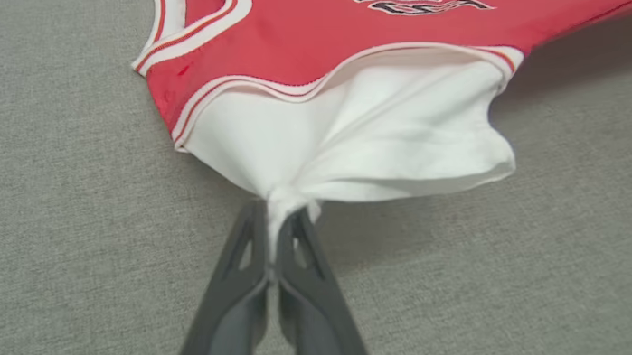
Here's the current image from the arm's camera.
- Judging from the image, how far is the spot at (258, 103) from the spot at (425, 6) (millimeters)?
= 166
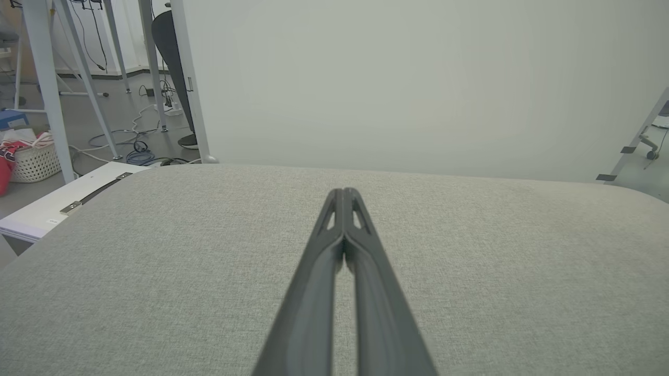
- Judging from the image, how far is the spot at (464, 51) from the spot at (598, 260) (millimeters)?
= 469
